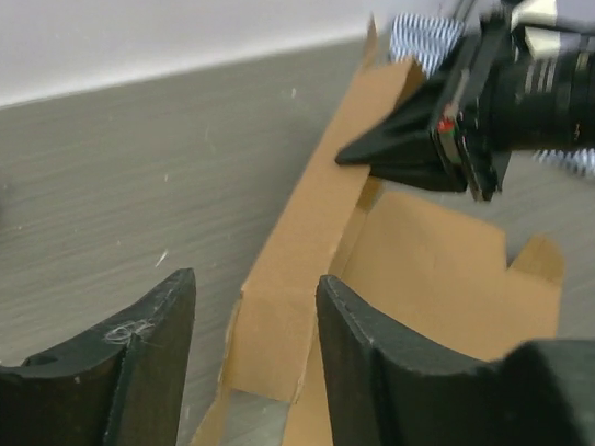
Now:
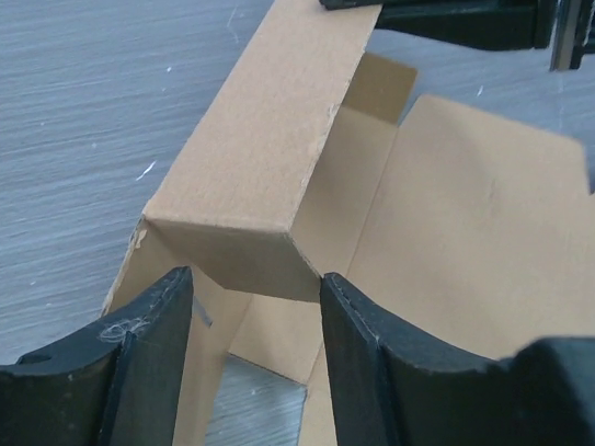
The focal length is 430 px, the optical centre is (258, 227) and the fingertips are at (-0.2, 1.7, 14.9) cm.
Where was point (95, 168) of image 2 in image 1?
[122, 260]
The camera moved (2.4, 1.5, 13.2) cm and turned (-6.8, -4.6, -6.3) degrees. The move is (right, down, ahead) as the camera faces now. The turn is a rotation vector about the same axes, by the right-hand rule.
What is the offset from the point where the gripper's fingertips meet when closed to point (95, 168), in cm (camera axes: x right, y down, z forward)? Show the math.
Match in image 1: (122, 260)
Lens distortion: small
Corrected for the turn = (122, 260) rotated by (6.8, 4.6, 6.3) degrees = (159, 196)
Disparity in x = 159 - 95 = 64 px
Pixels from centre = 159 - 258 = -99 px
Depth = (focal length * move right - pixels from centre * move ahead) / disparity = (430 * 2.4 - (-99) * 13.2) / 64 = (1032 - (-1306.8)) / 64 = 2338.8 / 64 = 36.5 cm
Right of the camera = (x - centre x) * depth / focal length = (95 - 258) * 36.5 / 430 = -13.8 cm
Down from the camera = (y - centre y) * depth / focal length = (168 - 227) * 36.5 / 430 = -5.0 cm
Offset = (right, down, depth) - fingertips = (-13.8, -5.0, 36.5) - (-0.2, 1.7, 14.9) = (-13.6, -6.7, 21.6) cm
Between the fingers? no
